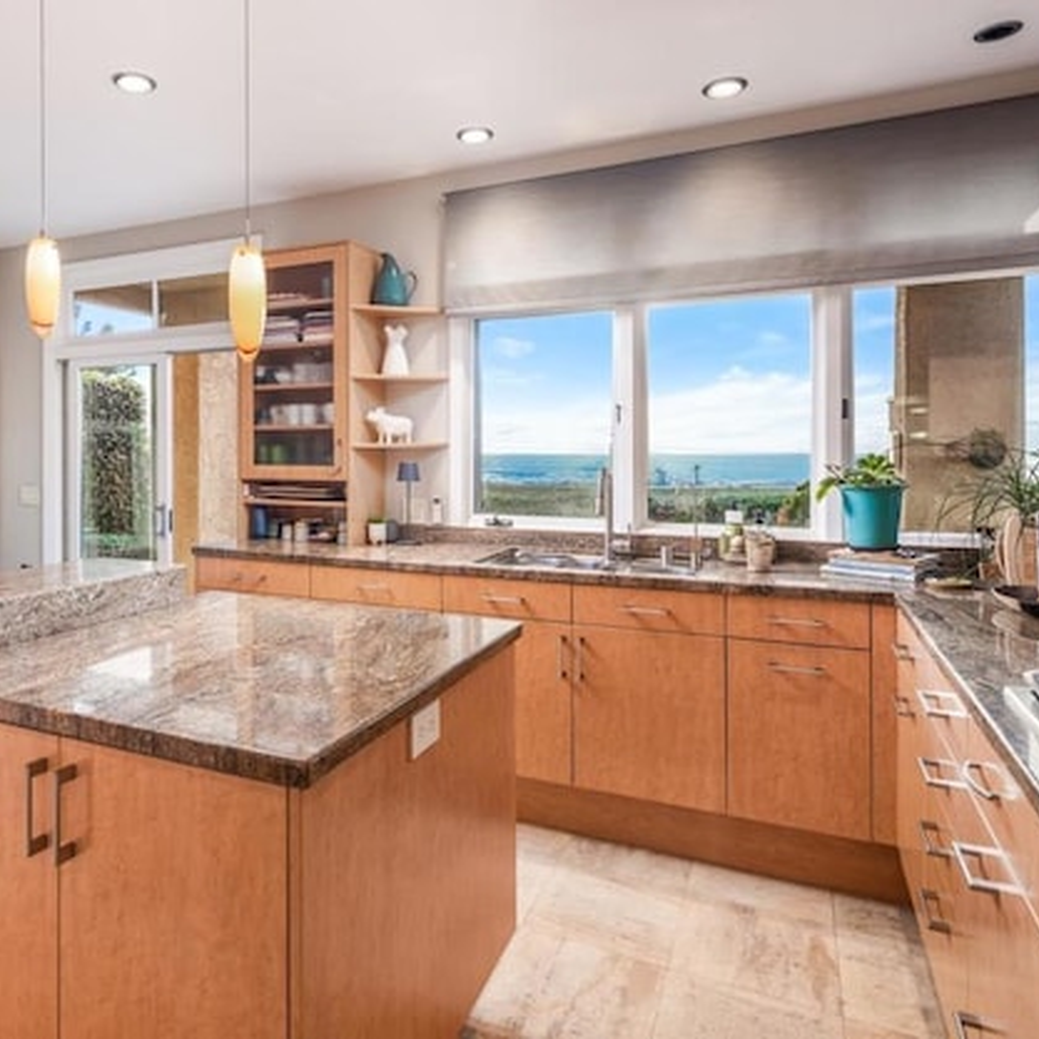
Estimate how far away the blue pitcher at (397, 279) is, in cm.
390.6
